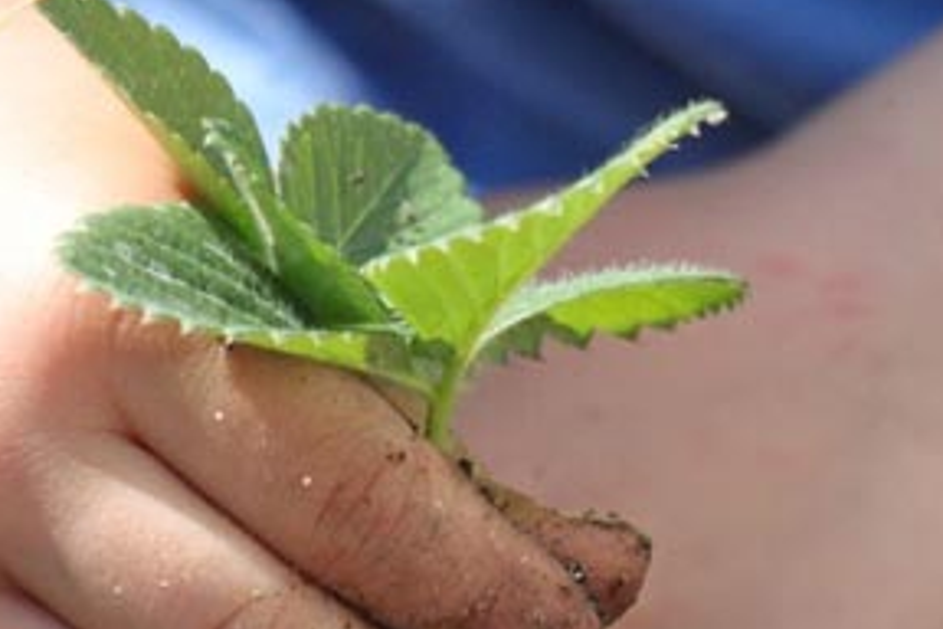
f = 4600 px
Measure the green leaf at (221, 289) for me, longest side. No need to be exact.
Answer:
4 centimeters
